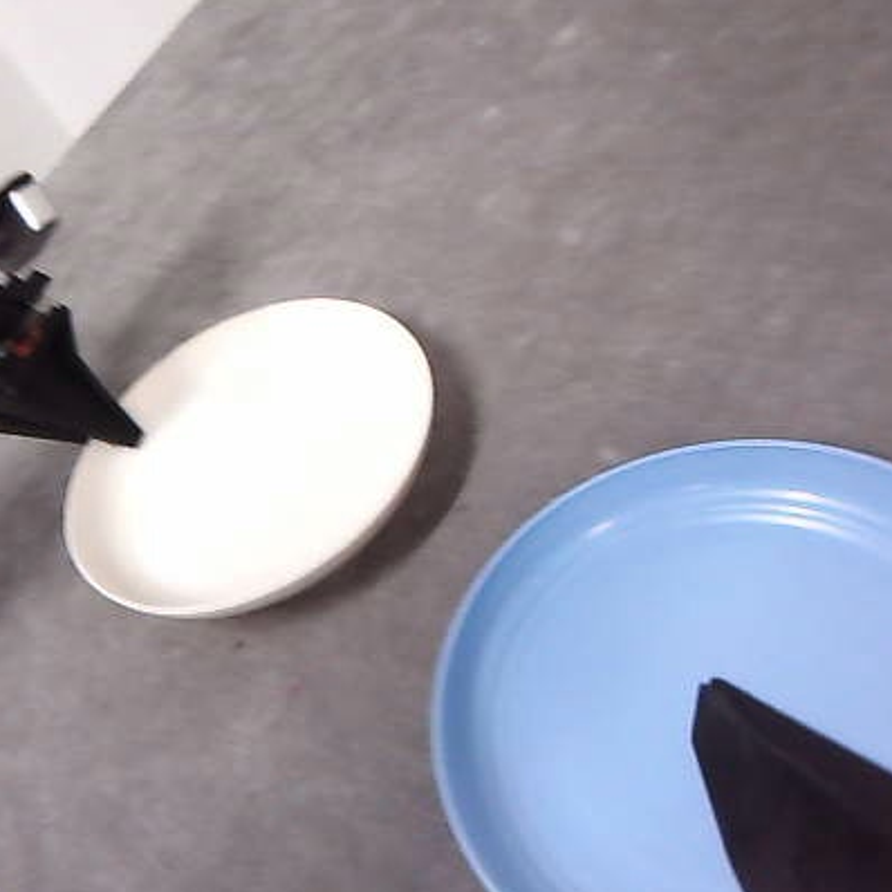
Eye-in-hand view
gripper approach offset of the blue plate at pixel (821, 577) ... 21 centimeters
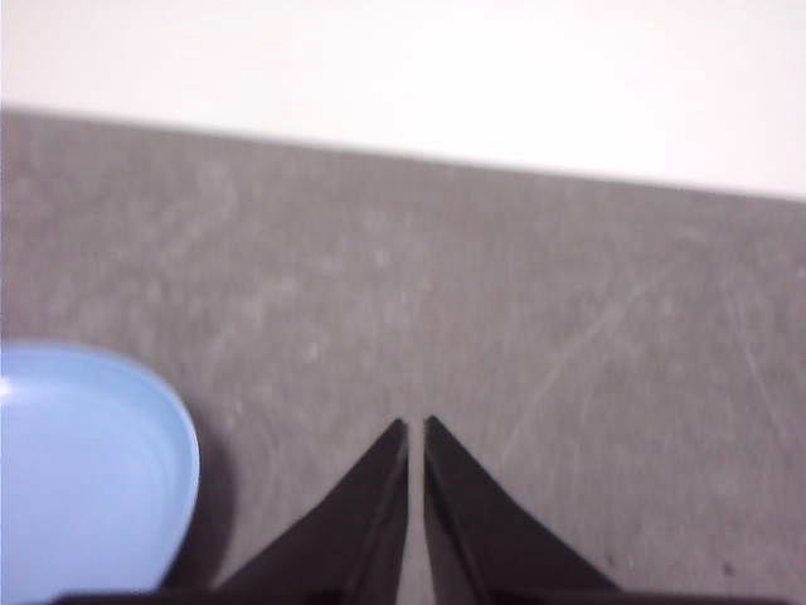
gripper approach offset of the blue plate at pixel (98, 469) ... 11 centimeters
